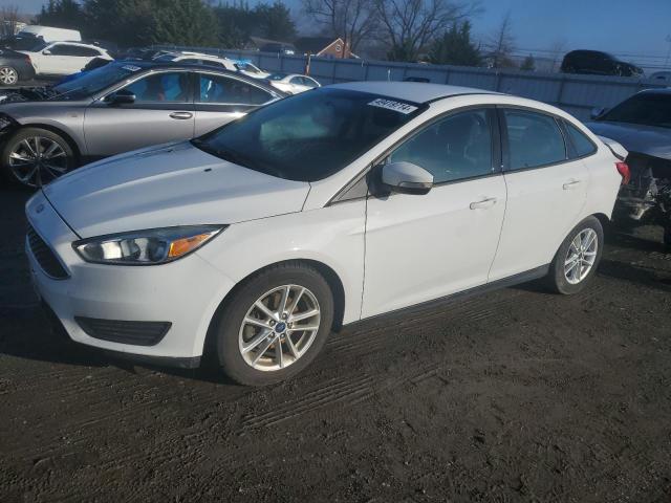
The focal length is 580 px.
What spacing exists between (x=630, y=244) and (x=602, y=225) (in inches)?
78.3

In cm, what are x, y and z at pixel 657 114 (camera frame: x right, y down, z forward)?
(425, -180, 762)

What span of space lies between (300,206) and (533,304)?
252 centimetres

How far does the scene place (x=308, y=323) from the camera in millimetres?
3271

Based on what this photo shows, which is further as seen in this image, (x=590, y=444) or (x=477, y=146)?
(x=477, y=146)

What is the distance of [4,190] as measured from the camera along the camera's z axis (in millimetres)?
6512

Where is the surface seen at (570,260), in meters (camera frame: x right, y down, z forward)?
(1.96, 0.07, 4.82)

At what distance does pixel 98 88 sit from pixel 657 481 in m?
6.65

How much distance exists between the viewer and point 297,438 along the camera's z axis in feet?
9.37

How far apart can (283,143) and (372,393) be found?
5.63 feet

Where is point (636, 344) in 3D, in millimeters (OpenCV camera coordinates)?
(2206, 679, 4230)

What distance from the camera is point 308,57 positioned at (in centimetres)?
2981

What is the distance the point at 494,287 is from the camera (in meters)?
4.23

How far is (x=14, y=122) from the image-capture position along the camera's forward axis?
6219 mm

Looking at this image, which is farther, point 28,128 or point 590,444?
point 28,128

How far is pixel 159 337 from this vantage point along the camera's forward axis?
2.86m

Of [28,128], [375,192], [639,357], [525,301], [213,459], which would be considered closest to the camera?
[213,459]

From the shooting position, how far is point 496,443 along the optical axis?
2.96 metres

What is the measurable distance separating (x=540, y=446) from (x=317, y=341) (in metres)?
1.31

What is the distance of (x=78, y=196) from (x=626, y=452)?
127 inches

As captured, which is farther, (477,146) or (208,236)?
(477,146)

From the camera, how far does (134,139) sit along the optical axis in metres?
6.75

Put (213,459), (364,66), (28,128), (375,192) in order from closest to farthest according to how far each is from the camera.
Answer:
(213,459) → (375,192) → (28,128) → (364,66)
